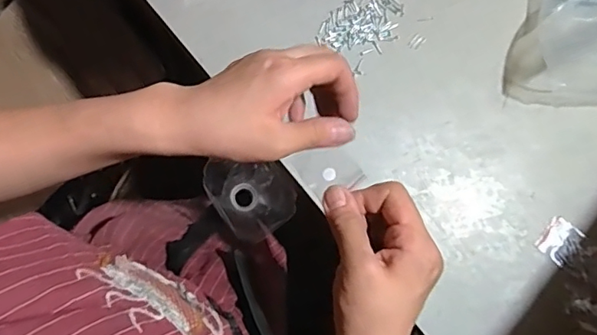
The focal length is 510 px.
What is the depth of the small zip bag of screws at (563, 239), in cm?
49.0
